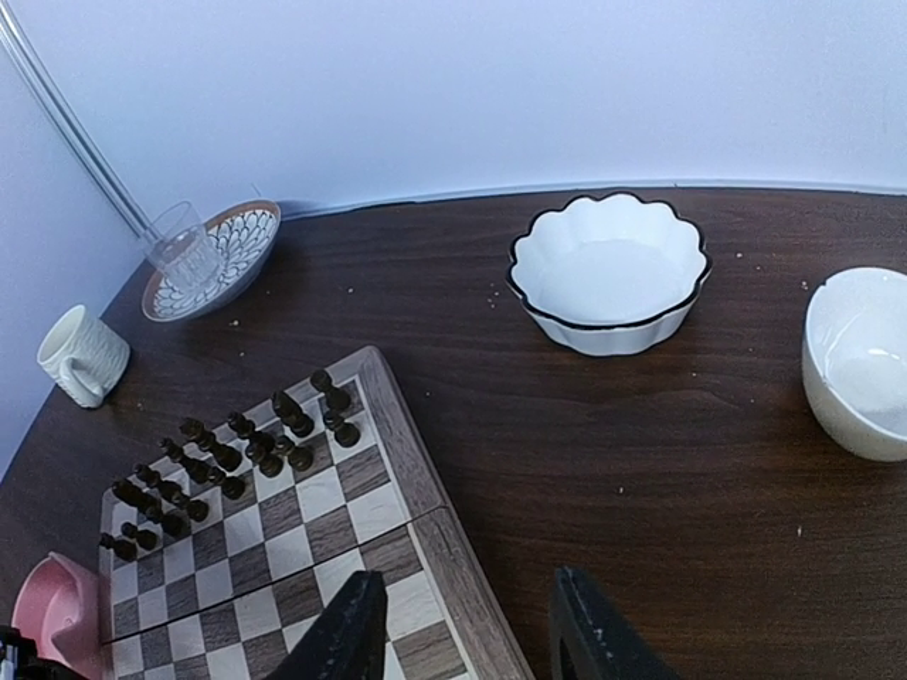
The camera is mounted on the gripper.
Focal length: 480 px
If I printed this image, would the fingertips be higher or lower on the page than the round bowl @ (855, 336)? lower
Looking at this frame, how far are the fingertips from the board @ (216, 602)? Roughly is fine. approx. 0.24 m
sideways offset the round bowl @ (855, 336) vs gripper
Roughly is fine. right: 0.24 m
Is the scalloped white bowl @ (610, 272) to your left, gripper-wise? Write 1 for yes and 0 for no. 0
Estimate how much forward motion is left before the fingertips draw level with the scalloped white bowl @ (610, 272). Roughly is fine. approx. 0.28 m
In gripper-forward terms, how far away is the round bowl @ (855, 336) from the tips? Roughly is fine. approx. 0.15 m
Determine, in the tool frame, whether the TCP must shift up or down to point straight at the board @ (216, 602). down
